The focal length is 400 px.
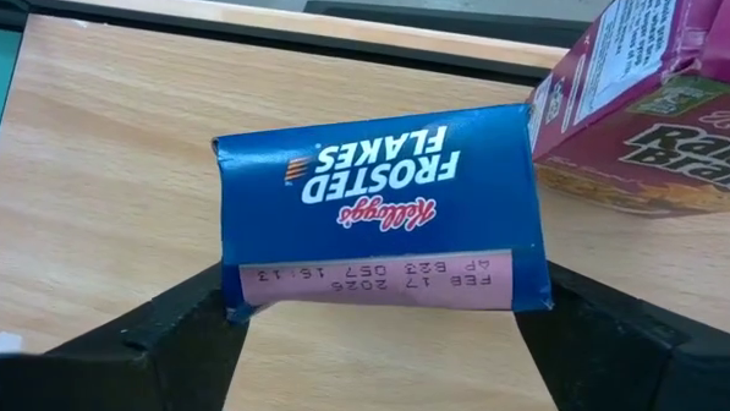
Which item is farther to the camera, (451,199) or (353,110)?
(353,110)

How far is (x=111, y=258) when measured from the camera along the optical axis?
0.217 metres

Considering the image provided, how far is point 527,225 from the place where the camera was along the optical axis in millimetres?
68

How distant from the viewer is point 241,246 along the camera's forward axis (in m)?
0.076

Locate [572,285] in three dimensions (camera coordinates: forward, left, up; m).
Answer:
(0.082, -0.043, -0.016)

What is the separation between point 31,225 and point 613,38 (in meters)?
0.291

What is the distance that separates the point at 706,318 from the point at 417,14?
0.562m

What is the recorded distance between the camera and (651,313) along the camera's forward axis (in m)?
0.071

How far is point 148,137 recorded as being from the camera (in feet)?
0.724

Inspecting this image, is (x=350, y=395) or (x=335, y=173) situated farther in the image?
(x=350, y=395)

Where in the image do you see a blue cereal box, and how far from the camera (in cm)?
(377, 219), 7.1 cm

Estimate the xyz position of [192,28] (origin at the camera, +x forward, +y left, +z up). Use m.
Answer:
(0.257, 0.114, 0.117)

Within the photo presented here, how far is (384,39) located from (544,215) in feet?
0.465

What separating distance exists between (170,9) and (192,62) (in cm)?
7.3

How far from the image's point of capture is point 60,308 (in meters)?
0.217

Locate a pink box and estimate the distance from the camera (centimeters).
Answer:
(649, 109), 9.6 centimeters

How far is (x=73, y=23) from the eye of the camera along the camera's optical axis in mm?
232

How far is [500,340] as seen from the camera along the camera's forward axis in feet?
0.649

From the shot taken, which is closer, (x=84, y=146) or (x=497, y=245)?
(x=497, y=245)
